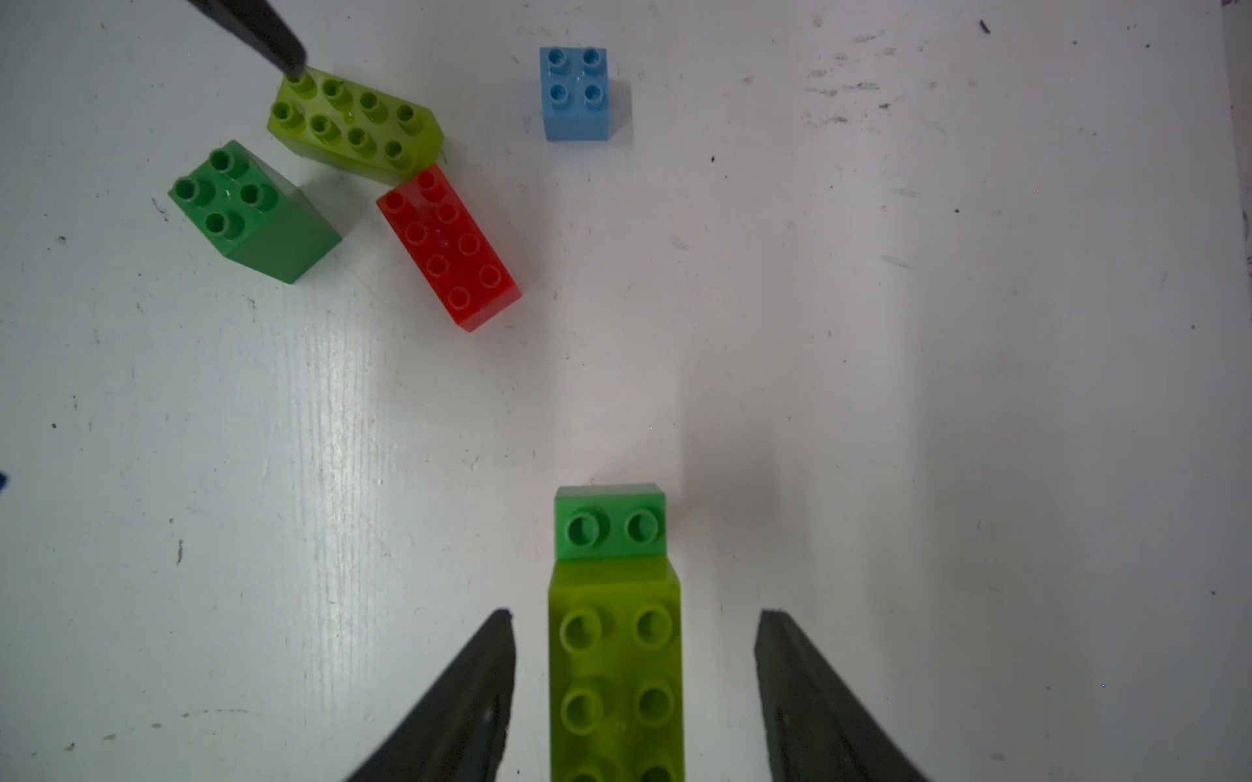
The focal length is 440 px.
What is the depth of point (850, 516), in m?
0.232
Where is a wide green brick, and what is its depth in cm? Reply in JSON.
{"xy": [245, 207], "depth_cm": 17.2}
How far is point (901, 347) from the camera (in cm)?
24.0
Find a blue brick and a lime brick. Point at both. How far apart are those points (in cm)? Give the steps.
Blue brick: at (576, 69), depth: about 20.8 cm
Lime brick: at (341, 123), depth: about 19.6 cm
Offset across the image: about 10.8 cm
Depth offset = 20.8 - 19.6 = 1.2 cm
Total distance = sqrt(offset across the image^2 + depth offset^2) = sqrt(10.8^2 + 1.2^2) = 10.9 cm
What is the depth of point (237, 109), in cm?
21.0
